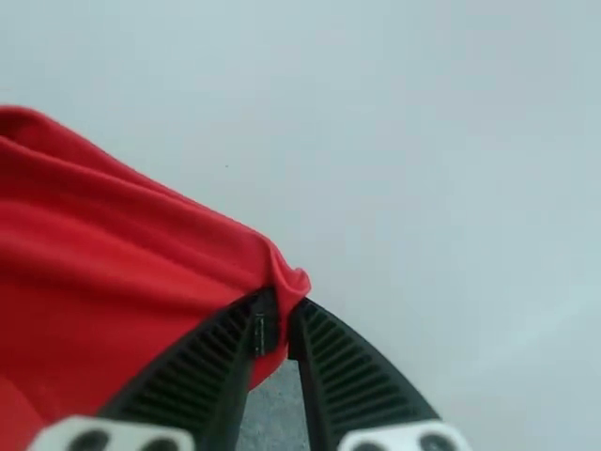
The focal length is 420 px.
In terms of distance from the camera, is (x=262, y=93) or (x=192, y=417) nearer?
(x=192, y=417)

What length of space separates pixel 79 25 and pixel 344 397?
0.331 meters

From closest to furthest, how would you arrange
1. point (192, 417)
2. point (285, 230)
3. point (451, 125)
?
point (192, 417), point (451, 125), point (285, 230)

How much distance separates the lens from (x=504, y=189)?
16.48 inches

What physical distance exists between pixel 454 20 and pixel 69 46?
0.295 m

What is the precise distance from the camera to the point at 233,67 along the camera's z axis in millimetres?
337

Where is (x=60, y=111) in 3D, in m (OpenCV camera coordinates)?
(-0.197, -0.091, 0.336)

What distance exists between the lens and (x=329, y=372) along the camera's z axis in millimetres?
94

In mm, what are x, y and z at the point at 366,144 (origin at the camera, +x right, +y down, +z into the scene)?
(52, -74, 384)

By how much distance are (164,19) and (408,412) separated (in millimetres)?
322

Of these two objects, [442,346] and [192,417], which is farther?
[442,346]

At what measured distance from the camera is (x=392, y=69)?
13.93 inches

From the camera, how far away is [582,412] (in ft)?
1.835

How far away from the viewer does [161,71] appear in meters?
0.330

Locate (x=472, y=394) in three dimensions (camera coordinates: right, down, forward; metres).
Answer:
(0.216, 0.223, 0.563)

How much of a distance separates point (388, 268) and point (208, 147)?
9.04 inches

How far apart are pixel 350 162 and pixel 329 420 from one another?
327 millimetres

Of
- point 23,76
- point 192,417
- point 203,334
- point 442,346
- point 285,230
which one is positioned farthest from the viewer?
point 442,346

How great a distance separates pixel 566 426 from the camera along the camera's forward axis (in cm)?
56.7

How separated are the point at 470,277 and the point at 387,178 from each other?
168 millimetres

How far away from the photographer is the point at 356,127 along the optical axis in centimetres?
37.5

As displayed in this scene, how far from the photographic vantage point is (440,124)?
1.236 feet
